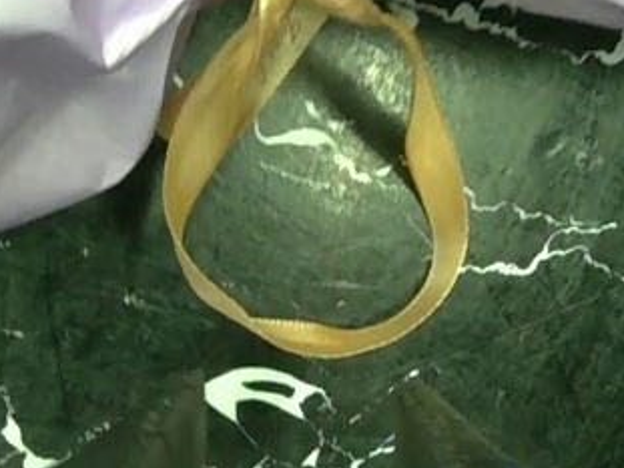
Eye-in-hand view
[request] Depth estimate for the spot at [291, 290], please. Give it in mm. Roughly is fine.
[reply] Approx. 185 millimeters.
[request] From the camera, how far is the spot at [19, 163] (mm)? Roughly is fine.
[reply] Approx. 117 millimeters.
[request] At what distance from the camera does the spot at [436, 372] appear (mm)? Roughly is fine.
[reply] Approx. 194 millimeters.
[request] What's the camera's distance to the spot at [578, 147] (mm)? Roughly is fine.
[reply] Approx. 195 millimeters.
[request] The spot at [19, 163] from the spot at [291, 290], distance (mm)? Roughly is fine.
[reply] Approx. 79 millimeters.
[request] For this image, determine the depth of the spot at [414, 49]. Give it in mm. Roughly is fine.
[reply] Approx. 184 millimeters.
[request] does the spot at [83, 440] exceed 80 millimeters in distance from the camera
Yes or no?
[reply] Yes.
